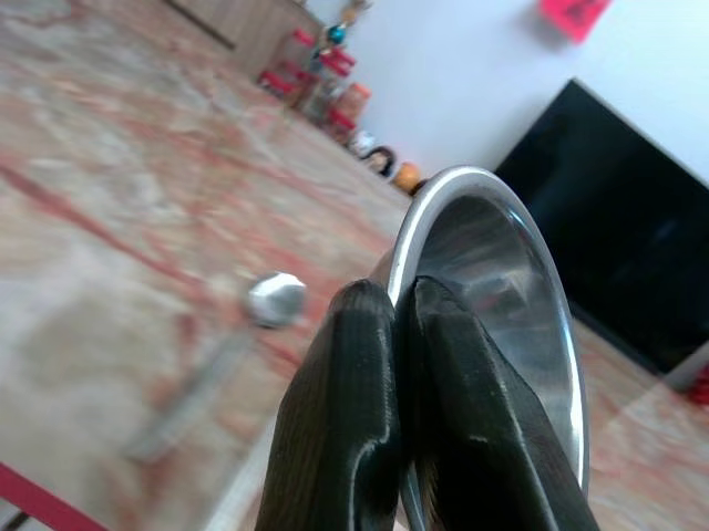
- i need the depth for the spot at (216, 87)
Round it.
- About 72 cm
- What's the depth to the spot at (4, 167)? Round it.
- About 29 cm
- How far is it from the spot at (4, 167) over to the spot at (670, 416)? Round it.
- About 97 cm
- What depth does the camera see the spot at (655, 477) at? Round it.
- About 52 cm
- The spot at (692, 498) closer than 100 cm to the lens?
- Yes
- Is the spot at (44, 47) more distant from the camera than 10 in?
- Yes
